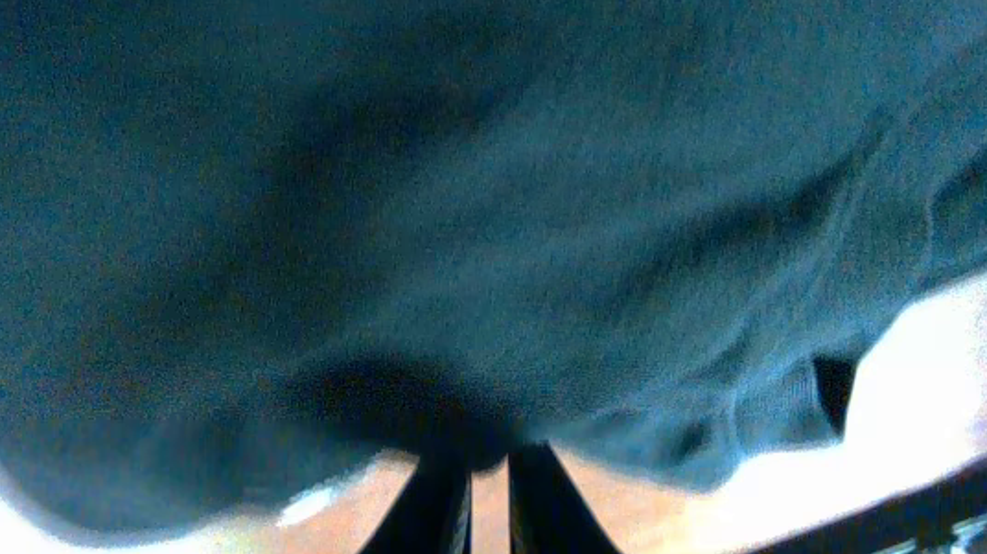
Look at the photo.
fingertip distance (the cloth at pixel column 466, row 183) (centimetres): 4.5
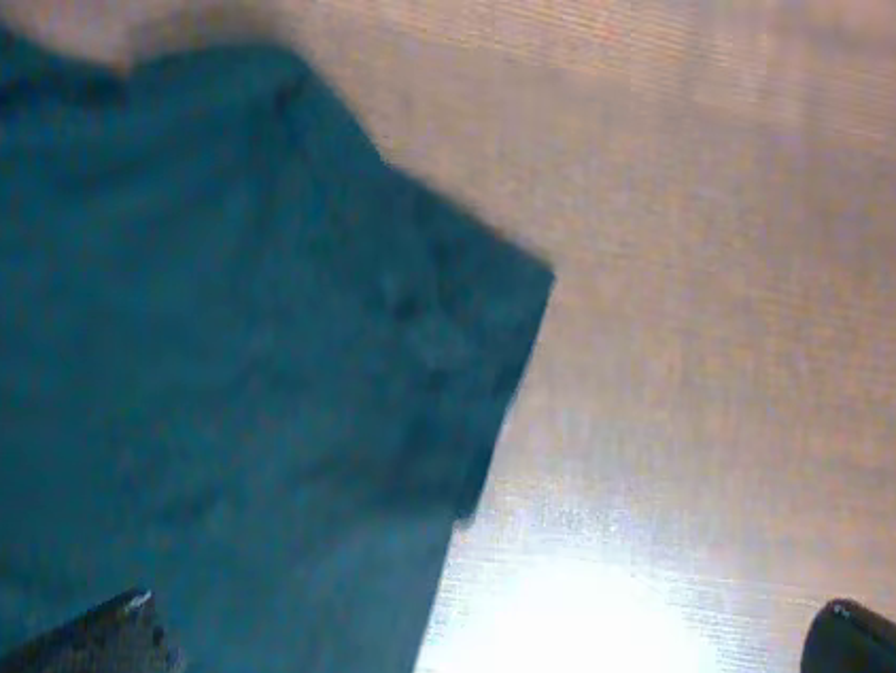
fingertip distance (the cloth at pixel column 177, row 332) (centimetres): 20.8
